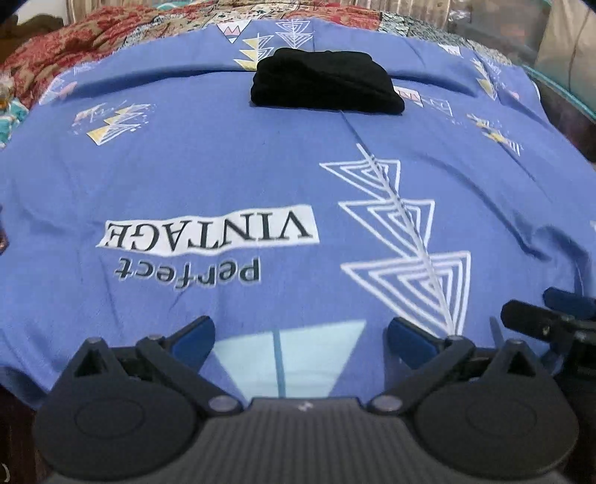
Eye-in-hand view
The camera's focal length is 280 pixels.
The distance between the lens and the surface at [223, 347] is 13.3 centimeters.
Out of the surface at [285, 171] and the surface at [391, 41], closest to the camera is the surface at [285, 171].
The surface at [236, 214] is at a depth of 19.2 centimeters.
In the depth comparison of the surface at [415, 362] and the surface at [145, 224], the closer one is the surface at [415, 362].
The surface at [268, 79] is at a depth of 31.1 centimeters.
